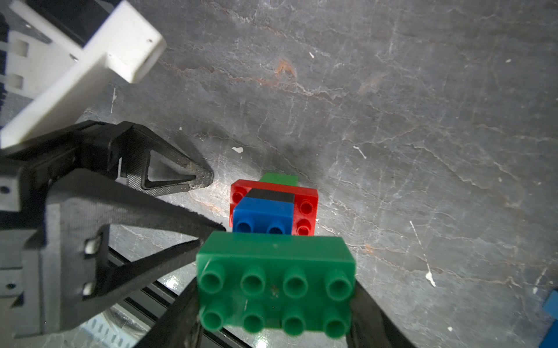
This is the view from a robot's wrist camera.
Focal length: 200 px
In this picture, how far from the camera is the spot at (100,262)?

about 8.8 cm

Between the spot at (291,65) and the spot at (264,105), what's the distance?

about 4.0 cm

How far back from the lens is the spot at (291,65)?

about 17.6 cm

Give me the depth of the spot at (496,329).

about 18.8 cm

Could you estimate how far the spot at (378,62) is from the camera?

about 16.5 cm

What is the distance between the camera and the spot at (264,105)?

about 18.5 cm

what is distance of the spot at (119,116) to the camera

about 21.1 cm

